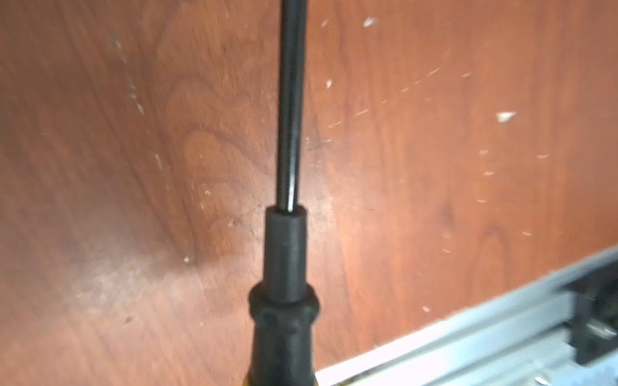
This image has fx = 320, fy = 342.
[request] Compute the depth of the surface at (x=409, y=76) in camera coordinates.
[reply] 15.5 cm
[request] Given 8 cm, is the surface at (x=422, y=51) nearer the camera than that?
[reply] no
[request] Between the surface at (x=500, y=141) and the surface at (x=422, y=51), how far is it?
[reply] 6.6 cm
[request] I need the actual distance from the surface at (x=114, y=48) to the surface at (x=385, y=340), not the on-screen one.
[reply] 19.0 cm
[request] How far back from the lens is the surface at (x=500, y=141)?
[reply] 18.1 cm
